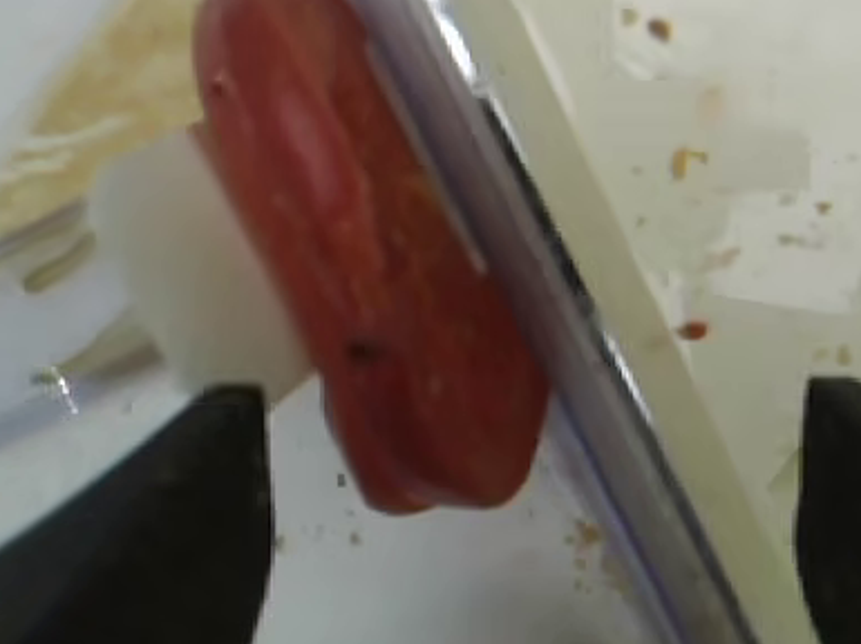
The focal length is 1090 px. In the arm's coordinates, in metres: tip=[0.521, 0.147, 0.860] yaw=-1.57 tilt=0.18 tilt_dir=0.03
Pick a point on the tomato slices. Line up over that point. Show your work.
Tomato slices: at (367, 238)
Where the gripper would land: (533, 320)
Gap right in the image ≈ -0.022 m
Gap up in the image ≈ 0.019 m
Image right, in the arm's axes = (cos(yaw), sin(yaw)) = (cos(-1.57), sin(-1.57)) = (0.001, -1.000)
Image up, in the arm's axes = (-sin(yaw), cos(yaw)) = (1.000, 0.001)
Move = gap right * image right + gap up * image up = -0.022 * (0.001, -1.000) + 0.019 * (1.000, 0.001) = (0.019, 0.022) m
Goal = tip + move = (0.521, 0.147) + (0.019, 0.022) = (0.540, 0.169) m
Length of the move = sqrt(0.019^2 + 0.022^2) = 0.029 m
Lined up before the move (within 0.02 m)? 0.029 >= 0.02, so no
